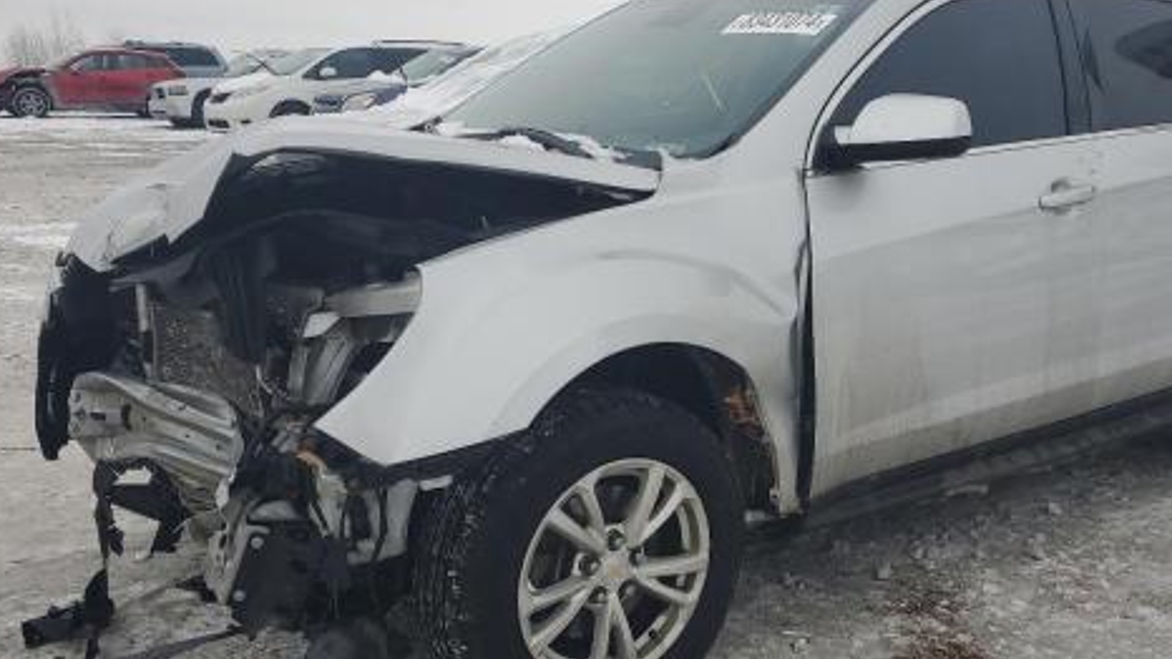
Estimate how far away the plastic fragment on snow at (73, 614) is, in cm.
340.2
